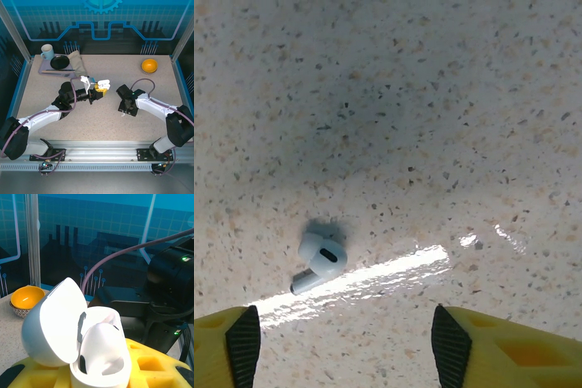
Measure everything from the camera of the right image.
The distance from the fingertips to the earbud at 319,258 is 4.6cm.
